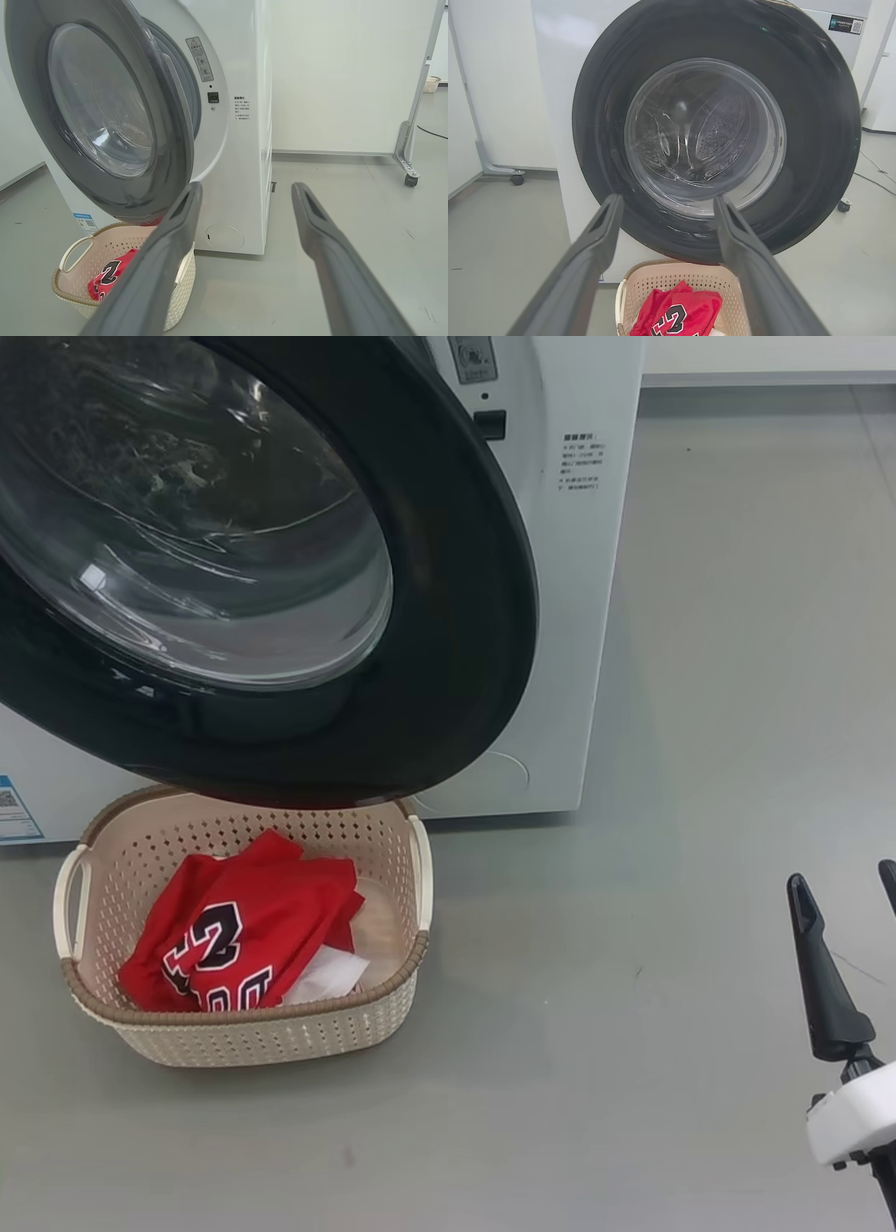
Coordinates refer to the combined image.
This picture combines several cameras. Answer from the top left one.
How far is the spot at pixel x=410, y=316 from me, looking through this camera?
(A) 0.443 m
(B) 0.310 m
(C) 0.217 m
A
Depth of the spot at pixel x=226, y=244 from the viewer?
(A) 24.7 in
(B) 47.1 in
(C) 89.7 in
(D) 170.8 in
A
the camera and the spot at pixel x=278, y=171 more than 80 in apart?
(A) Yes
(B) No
B
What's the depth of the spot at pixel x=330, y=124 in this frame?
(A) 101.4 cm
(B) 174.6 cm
A
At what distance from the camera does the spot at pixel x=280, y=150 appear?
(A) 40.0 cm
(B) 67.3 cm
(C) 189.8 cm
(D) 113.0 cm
D
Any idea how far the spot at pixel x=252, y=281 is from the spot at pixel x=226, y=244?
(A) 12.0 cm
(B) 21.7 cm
A
